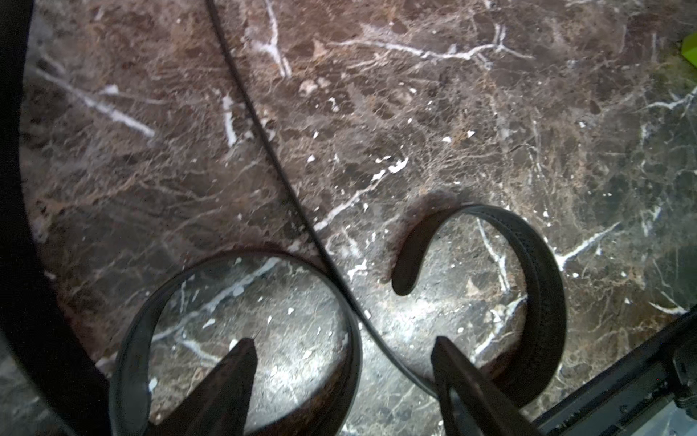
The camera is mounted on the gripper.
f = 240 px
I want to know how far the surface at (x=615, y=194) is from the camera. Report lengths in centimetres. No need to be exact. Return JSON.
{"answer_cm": 28}
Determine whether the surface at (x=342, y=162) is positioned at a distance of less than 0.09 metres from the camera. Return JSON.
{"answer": false}
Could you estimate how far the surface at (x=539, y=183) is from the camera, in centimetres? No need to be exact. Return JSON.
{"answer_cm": 26}
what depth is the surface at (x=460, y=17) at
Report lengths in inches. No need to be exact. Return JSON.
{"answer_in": 10}
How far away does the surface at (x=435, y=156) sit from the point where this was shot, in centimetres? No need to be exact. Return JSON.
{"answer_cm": 23}
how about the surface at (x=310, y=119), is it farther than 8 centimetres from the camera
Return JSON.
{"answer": true}
